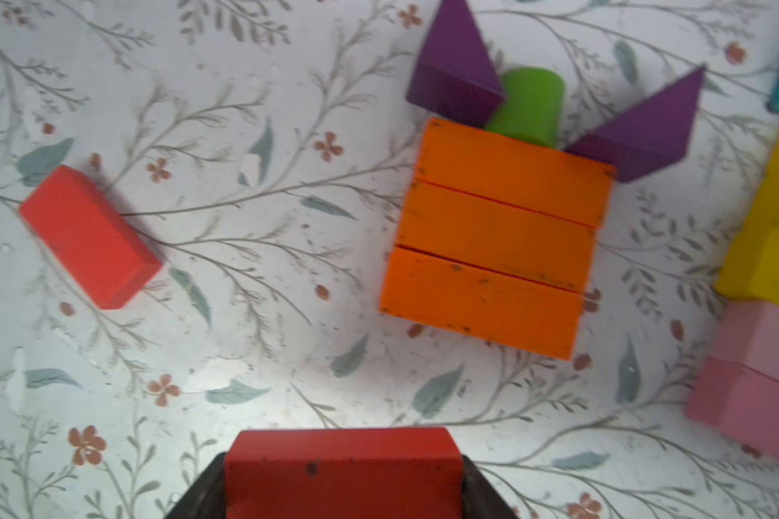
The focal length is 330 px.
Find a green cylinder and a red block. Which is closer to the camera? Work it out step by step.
Green cylinder: at (531, 106), depth ≈ 15.1 cm
Red block: at (343, 496), depth ≈ 8.3 cm
Compare the depths: 8.3 < 15.1
Answer: red block
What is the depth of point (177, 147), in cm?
16.9
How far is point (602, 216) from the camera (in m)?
0.15
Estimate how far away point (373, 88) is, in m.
0.17
